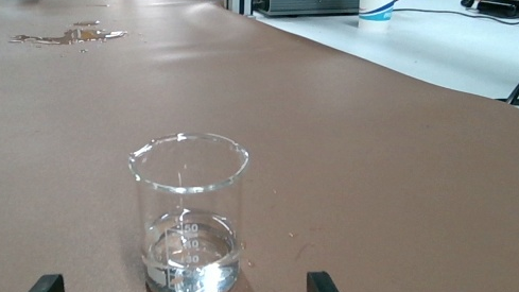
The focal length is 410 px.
**How far off is the cup near x=187, y=174 from the hand's fingertips? Reply in plain English.**
4.7 cm.

